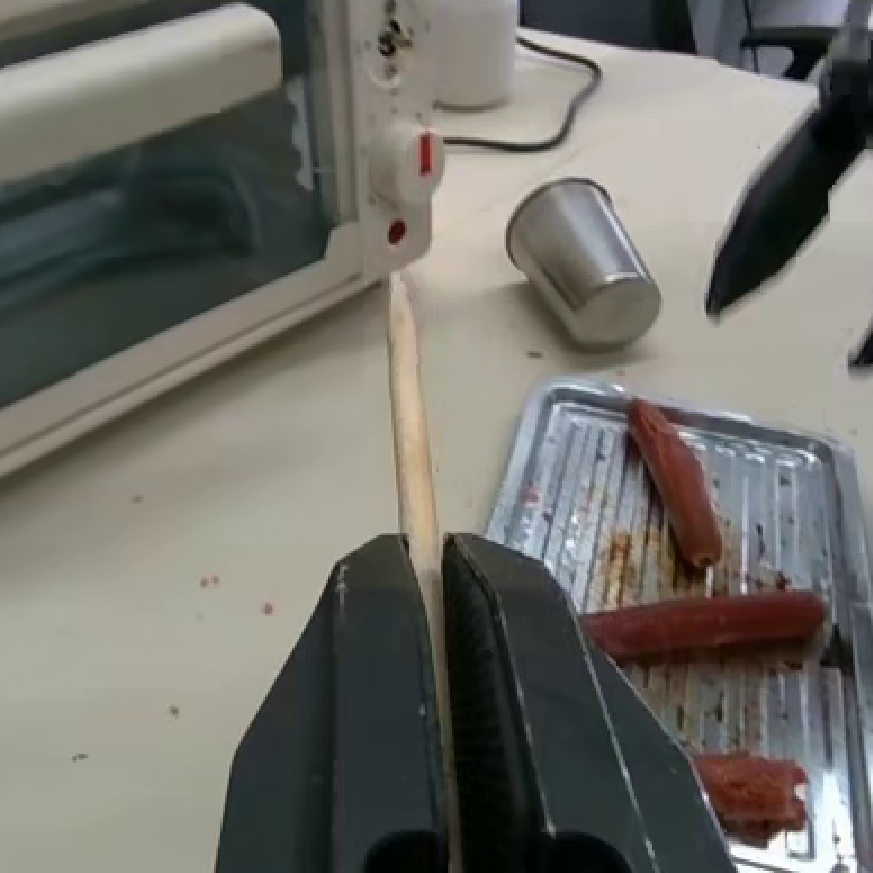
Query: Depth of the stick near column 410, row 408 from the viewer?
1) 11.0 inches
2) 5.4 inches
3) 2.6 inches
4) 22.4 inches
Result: 2
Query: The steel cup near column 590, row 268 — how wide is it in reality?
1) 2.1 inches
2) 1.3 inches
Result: 1
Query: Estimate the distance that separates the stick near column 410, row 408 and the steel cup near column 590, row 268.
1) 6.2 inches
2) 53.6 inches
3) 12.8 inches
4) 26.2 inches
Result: 3
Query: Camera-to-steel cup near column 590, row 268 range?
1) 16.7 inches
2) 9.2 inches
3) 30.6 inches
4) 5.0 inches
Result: 1
